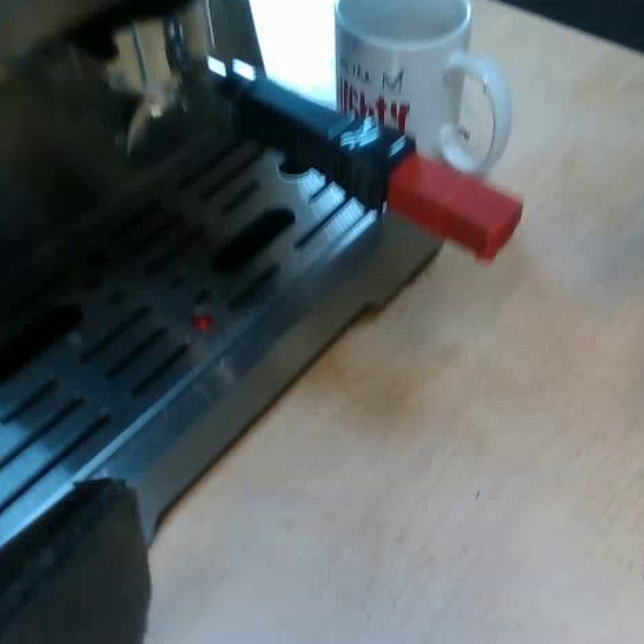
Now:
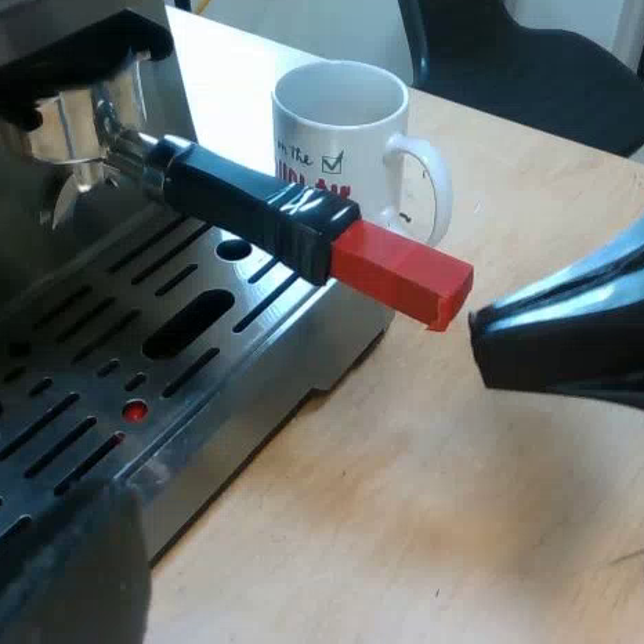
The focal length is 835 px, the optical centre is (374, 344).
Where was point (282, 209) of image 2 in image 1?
[342, 144]
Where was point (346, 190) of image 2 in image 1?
[405, 108]
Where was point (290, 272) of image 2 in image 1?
[348, 193]
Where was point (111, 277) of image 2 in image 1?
[180, 194]
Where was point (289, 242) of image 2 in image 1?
[347, 175]
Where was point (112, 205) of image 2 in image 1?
[182, 127]
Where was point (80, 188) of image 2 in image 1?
[153, 114]
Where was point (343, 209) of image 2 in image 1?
[399, 144]
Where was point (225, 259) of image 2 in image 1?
[287, 177]
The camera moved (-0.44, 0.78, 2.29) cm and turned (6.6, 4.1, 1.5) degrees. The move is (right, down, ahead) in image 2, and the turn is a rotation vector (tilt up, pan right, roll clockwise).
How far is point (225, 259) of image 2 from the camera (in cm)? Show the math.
Same point in image 1: (287, 177)
Lens distortion: small
Corrected for the turn = (287, 177) rotated by (-6.6, -4.1, -1.5) degrees = (225, 277)
Shift in y = 277 − 259 = 18 px
Pixels from centre = 277 − 344 = -67 px
Depth = (focal length × move down − pixels from centre × move ahead) / shift = (835 × 0.78 − (-67) × 2.29) / 18 = (651.3 − (-153.43)) / 18 = 804.73 / 18 = 44.7 cm
